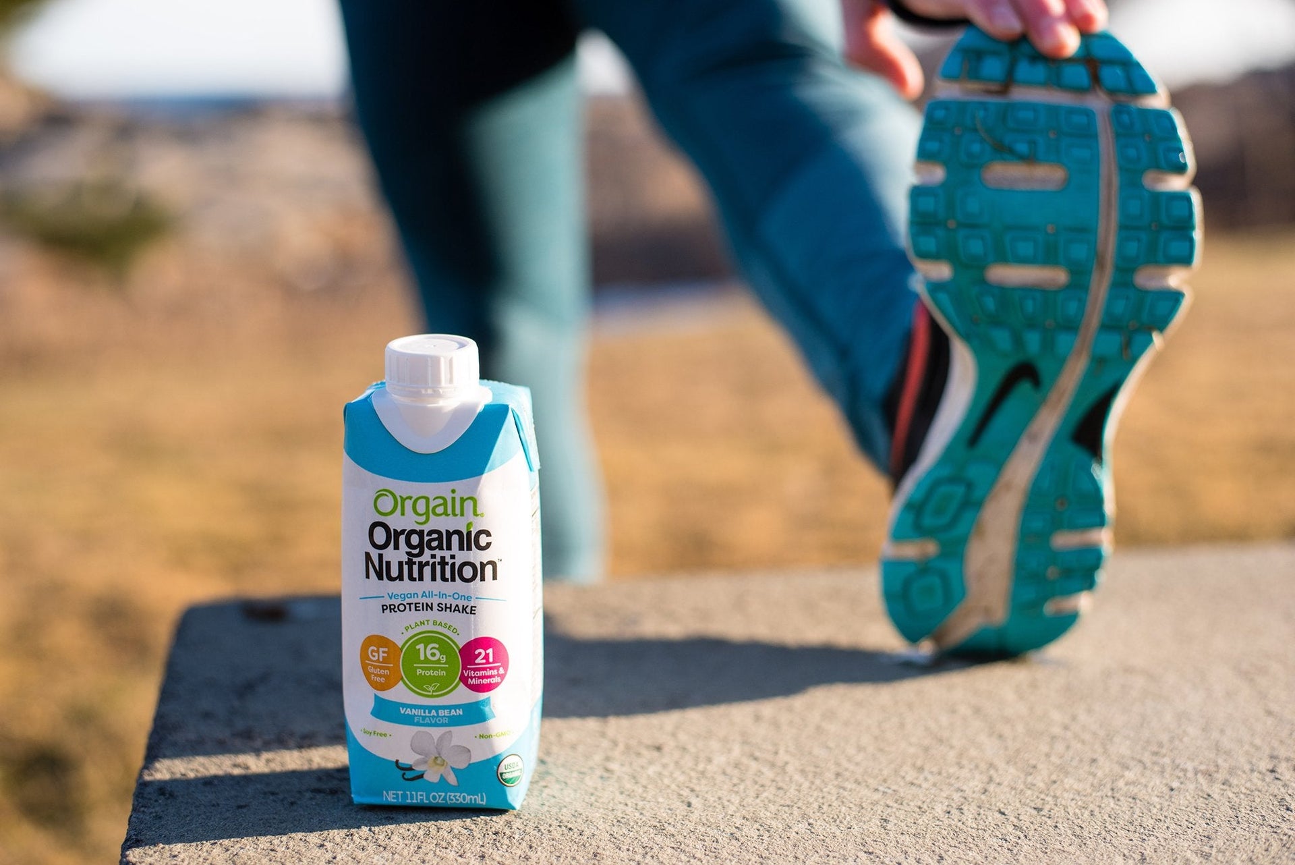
> Width of the turquoise running shoe @ (1031, 333) please.
Roughly 4.0 inches
> Which one is closer to the lens, the turquoise running shoe @ (1031, 333) or the white screw cap @ (433, 363), in this image?
The white screw cap
> Check the length of the turquoise running shoe @ (1031, 333).
Roughly 10.3 inches
